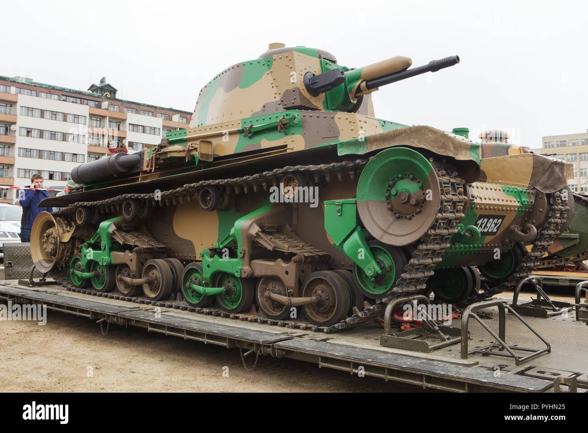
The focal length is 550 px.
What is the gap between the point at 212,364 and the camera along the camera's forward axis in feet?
24.0

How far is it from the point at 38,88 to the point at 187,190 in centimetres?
5941

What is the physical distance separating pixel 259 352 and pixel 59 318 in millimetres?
6221

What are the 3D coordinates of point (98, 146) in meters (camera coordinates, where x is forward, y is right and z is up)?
(65.12, -23.20, 8.34)

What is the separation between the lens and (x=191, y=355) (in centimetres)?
786

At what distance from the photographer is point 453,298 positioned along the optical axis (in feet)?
30.5

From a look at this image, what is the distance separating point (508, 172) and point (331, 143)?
3.20 m

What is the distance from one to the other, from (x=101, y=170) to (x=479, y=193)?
7.44m

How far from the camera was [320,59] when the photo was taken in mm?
9172

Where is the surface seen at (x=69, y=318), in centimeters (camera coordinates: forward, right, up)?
(1088, -445, -201)

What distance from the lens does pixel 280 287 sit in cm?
780

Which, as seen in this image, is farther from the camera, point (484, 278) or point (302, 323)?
point (484, 278)

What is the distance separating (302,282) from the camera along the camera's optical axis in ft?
24.9

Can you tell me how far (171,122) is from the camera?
232 feet

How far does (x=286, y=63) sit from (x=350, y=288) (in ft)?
12.5

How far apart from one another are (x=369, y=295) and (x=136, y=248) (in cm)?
517

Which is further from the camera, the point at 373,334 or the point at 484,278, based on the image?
the point at 484,278

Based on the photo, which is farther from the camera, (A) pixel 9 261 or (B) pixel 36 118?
(B) pixel 36 118

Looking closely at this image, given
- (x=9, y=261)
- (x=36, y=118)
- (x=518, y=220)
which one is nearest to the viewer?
(x=518, y=220)

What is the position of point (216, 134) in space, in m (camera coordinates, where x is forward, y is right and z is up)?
(8.90, -1.25, 1.32)

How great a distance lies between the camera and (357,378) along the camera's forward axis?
6.60 m

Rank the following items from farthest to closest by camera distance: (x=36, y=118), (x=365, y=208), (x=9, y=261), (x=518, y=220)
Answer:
(x=36, y=118)
(x=9, y=261)
(x=518, y=220)
(x=365, y=208)
